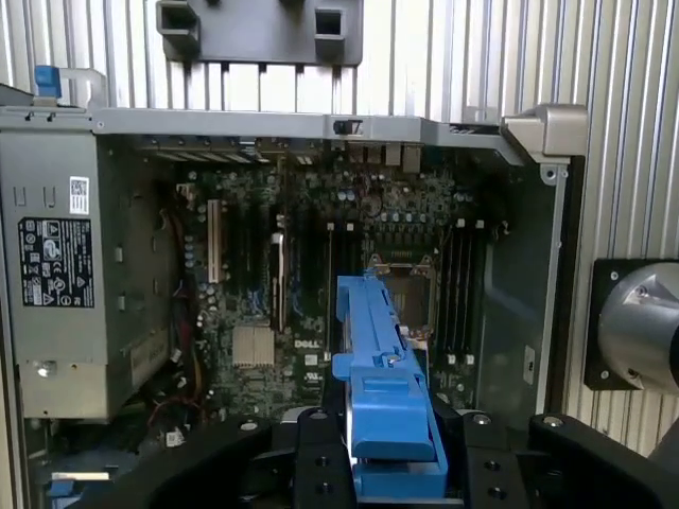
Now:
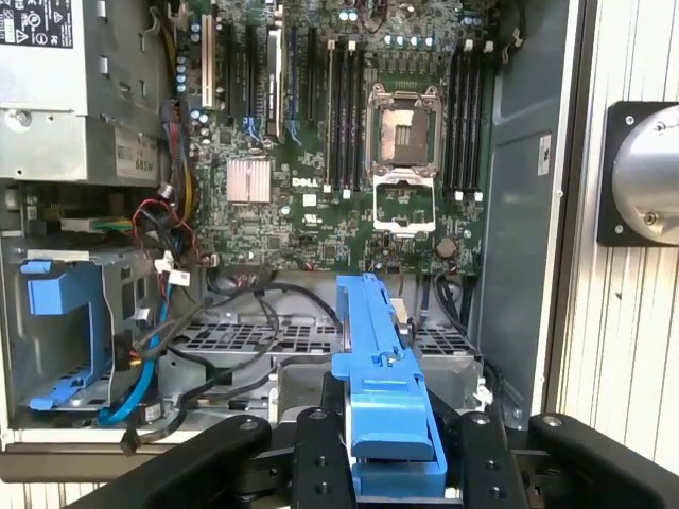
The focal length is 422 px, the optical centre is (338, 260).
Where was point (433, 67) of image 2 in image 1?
[427, 238]
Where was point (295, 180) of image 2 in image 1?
[297, 342]
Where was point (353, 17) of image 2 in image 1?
[351, 196]
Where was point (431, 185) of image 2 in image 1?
[425, 346]
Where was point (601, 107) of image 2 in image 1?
[586, 265]
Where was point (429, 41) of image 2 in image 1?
[423, 217]
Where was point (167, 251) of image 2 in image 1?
[177, 428]
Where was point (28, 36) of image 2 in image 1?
[53, 299]
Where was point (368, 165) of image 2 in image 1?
hidden
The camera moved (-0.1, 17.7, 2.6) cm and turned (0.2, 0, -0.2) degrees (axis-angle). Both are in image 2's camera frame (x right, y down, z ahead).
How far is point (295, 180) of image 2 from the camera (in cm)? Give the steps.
Match in image 1: (297, 342)
Lens distortion: small
Corrected for the turn = (297, 342) rotated by (-0.2, 0, 0.2) degrees = (297, 343)
Parallax in y = 343 − 180 = 163 px
Pixels from centre = 343 − 260 = 83 px
Depth = (focal length × move down − pixels from centre × move ahead) ÷ parallax = (422 × 17.7 − 83 × 2.6) ÷ 163 = (7469.4 − 215.8) ÷ 163 = 7253.6 ÷ 163 = 44.5 cm
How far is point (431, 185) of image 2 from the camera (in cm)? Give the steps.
Match in image 1: (425, 346)
Lens distortion: small
Corrected for the turn = (425, 346) rotated by (-0.2, 0, 0.2) degrees = (425, 348)
Parallax in y = 348 − 185 = 163 px
Pixels from centre = 348 − 260 = 88 px
Depth = (focal length × move down − pixels from centre × move ahead) ÷ parallax = (422 × 17.7 − 88 × 2.6) ÷ 163 = (7469.4 − 228.8) ÷ 163 = 7240.6 ÷ 163 = 44.4 cm
